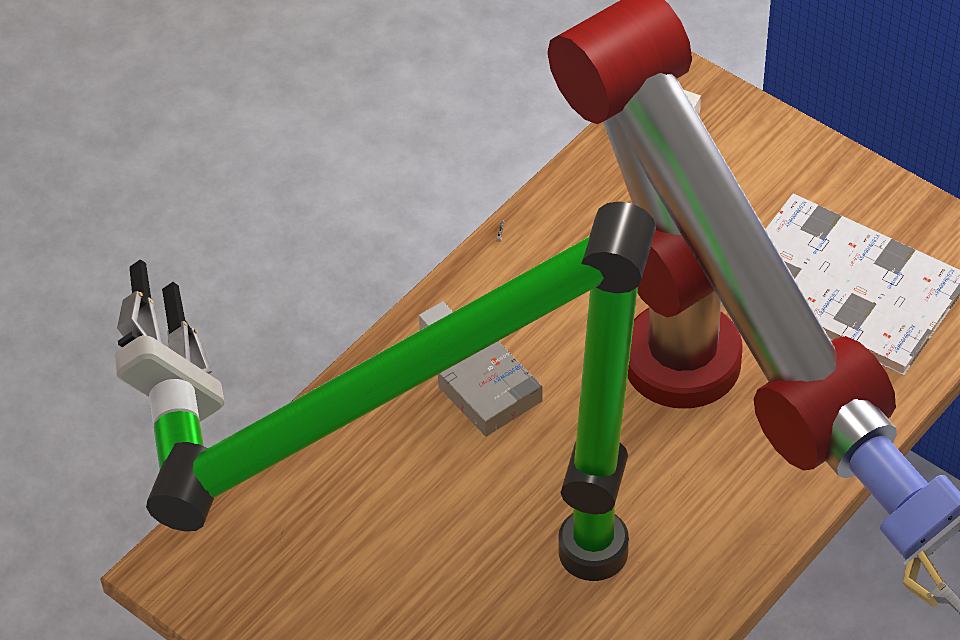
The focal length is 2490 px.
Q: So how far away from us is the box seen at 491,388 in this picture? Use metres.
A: I'd say 2.64 m.
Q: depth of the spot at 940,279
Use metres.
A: Looks like 2.73 m.
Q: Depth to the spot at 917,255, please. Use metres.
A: Estimated at 2.75 m.
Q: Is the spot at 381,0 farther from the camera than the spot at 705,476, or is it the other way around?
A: The spot at 381,0 is deeper.
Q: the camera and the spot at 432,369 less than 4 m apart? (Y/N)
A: Y
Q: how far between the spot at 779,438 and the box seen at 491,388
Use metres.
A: Roughly 0.32 m.
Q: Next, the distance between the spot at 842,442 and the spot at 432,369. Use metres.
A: Just about 0.50 m.
